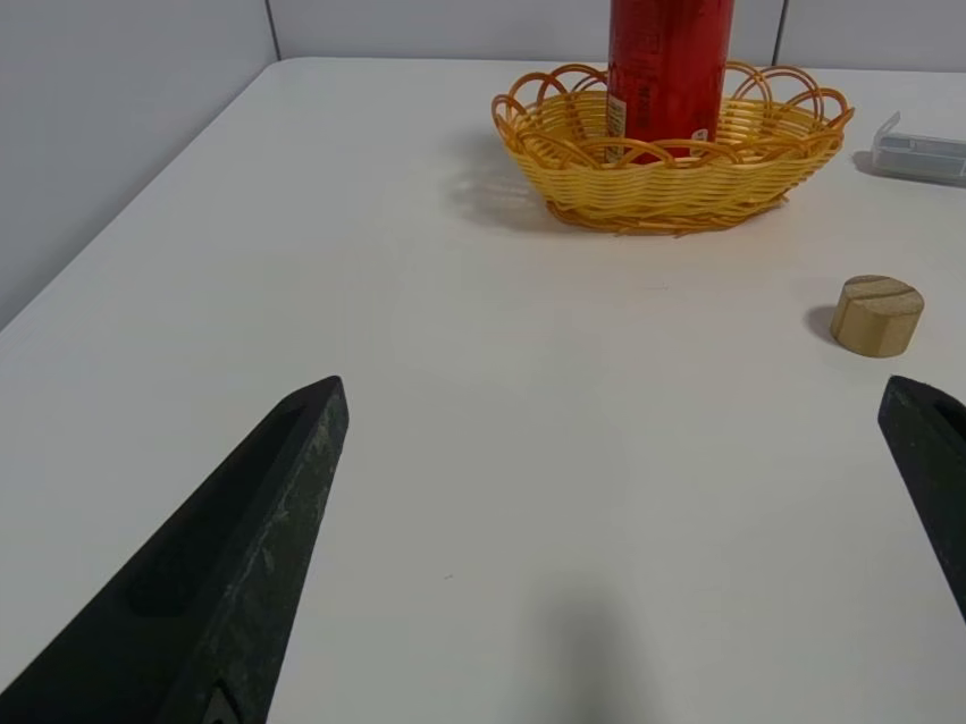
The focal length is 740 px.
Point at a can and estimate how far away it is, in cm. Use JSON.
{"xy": [671, 68], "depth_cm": 35.1}
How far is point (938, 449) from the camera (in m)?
0.106
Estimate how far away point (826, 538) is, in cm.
22.9
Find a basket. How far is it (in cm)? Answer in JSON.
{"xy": [673, 177], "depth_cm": 33.9}
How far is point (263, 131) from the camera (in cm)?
47.6
